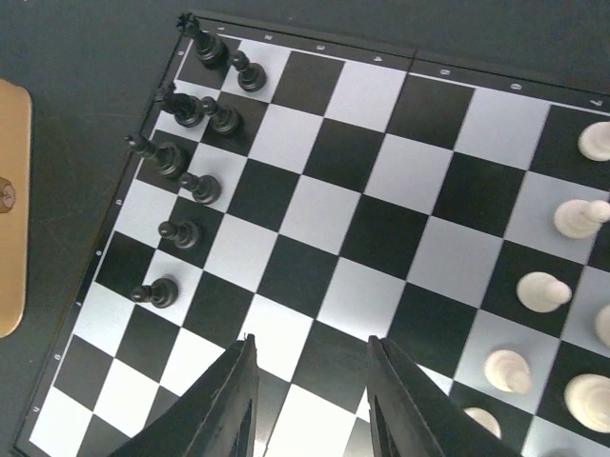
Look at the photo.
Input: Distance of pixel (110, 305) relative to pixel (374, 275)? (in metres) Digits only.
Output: 0.145
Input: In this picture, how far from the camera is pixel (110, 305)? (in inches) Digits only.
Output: 8.1
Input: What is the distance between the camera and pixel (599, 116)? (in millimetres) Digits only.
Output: 155
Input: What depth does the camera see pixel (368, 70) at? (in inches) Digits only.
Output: 7.3
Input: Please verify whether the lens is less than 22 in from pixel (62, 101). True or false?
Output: True.
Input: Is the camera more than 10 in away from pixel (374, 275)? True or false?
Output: False.
